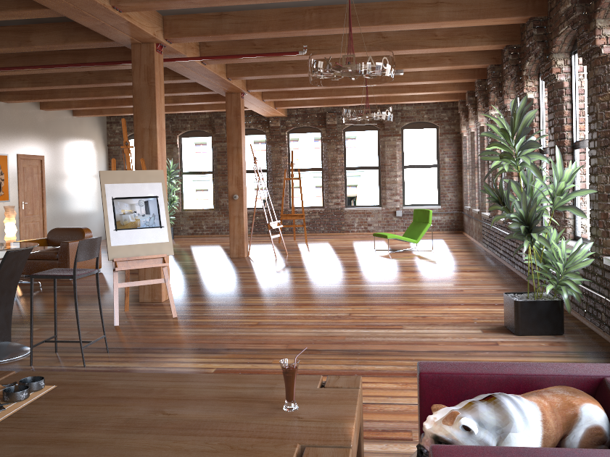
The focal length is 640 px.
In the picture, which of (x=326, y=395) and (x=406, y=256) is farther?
(x=406, y=256)

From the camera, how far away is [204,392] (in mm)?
2638

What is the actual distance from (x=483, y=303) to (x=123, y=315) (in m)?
3.93

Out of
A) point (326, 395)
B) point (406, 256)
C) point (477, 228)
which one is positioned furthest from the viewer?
point (477, 228)

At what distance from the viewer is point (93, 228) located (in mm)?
16463

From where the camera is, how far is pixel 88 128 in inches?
637

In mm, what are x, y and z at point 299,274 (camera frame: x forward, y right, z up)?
(9663, -76, -690)

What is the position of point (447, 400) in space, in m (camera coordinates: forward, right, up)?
(2.66, 0.58, -0.70)

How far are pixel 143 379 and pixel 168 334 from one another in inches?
130

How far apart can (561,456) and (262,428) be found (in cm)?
95

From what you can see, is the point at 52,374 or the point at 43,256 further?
the point at 43,256

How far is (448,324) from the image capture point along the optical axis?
243 inches

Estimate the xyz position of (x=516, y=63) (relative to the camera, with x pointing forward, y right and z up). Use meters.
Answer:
(8.35, 2.77, 2.17)

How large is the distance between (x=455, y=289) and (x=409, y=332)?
2388 millimetres

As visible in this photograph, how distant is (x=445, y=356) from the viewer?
5.07m

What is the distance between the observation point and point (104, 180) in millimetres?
6681

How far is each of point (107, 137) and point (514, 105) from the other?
13.8 m

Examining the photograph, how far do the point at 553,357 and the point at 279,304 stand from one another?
3.25 metres

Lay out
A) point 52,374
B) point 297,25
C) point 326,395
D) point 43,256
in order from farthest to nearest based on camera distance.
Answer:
point 43,256 → point 297,25 → point 52,374 → point 326,395

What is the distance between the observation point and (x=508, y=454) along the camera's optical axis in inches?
73.8

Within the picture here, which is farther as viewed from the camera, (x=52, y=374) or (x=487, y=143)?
(x=487, y=143)

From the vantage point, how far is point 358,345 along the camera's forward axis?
546cm

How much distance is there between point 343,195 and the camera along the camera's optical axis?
16.6 m
